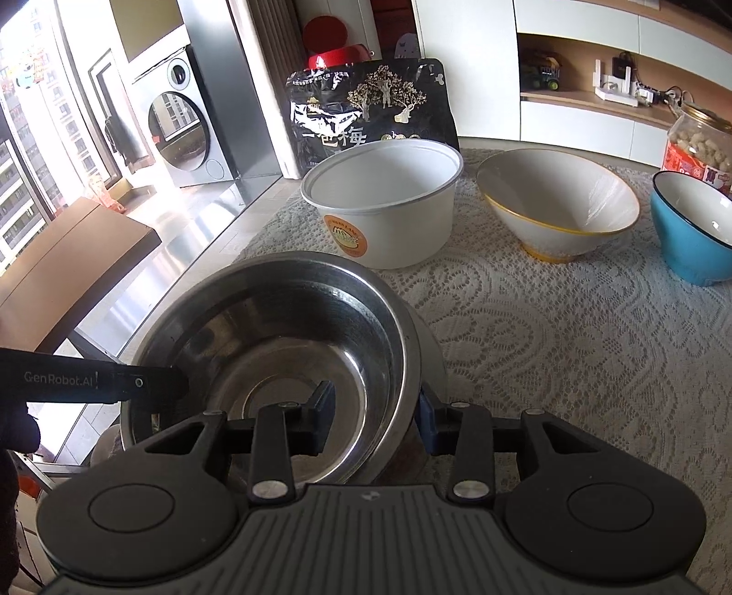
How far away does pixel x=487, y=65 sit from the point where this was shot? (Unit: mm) Approx. 1175 mm.
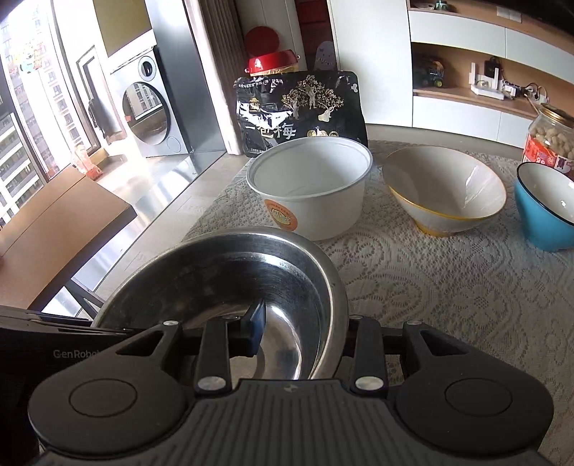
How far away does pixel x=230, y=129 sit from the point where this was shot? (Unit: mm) Approx. 1387 mm.
